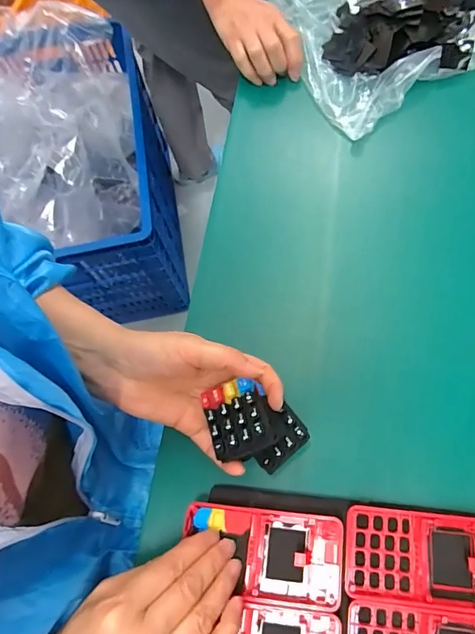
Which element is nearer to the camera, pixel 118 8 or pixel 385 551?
pixel 385 551

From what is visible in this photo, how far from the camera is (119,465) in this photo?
1.277 feet

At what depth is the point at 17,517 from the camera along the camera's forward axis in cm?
27.8

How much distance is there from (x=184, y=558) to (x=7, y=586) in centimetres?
10.4

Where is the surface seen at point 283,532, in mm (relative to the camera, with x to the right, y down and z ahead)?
(38, 170, 328)

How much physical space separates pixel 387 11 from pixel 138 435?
0.55 m

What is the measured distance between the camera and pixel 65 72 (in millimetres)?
1212

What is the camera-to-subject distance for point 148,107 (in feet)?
4.15

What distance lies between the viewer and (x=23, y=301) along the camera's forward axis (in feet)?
0.97

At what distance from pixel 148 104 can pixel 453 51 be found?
0.97 metres

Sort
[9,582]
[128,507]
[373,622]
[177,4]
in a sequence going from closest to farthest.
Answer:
1. [9,582]
2. [373,622]
3. [128,507]
4. [177,4]

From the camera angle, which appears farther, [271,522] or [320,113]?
[320,113]

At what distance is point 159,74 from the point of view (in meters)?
1.15

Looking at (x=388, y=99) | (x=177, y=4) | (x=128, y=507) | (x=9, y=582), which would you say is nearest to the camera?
(x=9, y=582)

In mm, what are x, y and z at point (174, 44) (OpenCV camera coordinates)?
(-119, -547, 875)

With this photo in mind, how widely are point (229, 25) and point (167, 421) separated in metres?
0.47

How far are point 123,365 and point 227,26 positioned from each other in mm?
442

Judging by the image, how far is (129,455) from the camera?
39.8cm

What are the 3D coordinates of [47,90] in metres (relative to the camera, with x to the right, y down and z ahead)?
(-0.496, -0.602, 1.197)

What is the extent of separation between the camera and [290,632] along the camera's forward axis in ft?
0.99

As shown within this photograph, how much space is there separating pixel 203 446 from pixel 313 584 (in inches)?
5.21

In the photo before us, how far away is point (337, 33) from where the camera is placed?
53.3cm

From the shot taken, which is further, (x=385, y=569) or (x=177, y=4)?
(x=177, y=4)
